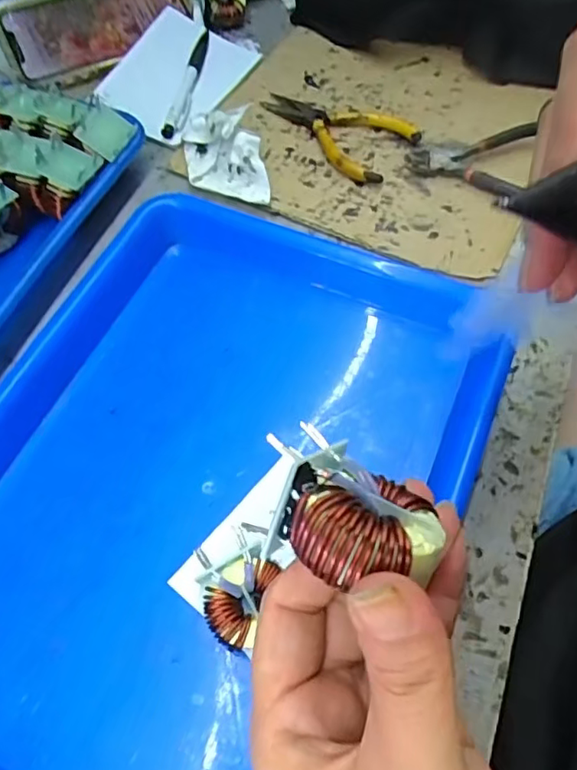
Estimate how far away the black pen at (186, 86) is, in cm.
45.8
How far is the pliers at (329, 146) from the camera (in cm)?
43.4
